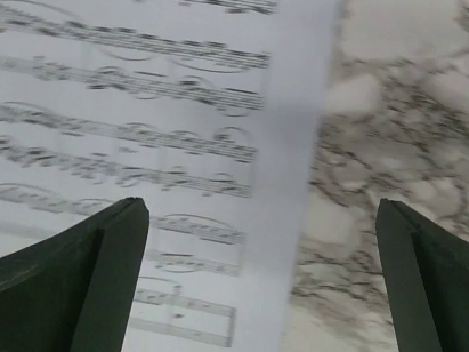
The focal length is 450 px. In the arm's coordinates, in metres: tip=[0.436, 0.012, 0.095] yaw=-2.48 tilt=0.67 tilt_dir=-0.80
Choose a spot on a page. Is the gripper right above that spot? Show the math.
Page: pixel (126, 29)
Spot straight below the gripper: (281, 159)
Gap right in the image ≈ -0.075 m
Gap up in the image ≈ 0.065 m
Image right, in the arm's axes = (cos(yaw), sin(yaw)) = (cos(-2.48), sin(-2.48)) = (-0.789, -0.614)
Image up, in the arm's axes = (-sin(yaw), cos(yaw)) = (0.614, -0.789)
Move = gap right * image right + gap up * image up = -0.075 * (-0.789, -0.614) + 0.065 * (0.614, -0.789) = (0.099, -0.005) m
Target = tip + move = (0.436, 0.012) + (0.099, -0.005) = (0.535, 0.007) m
Distance to move = sqrt(0.099^2 + (-0.005)^2) = 0.099 m
Lined up (within 0.02 m)? 0.099 >= 0.02, so no
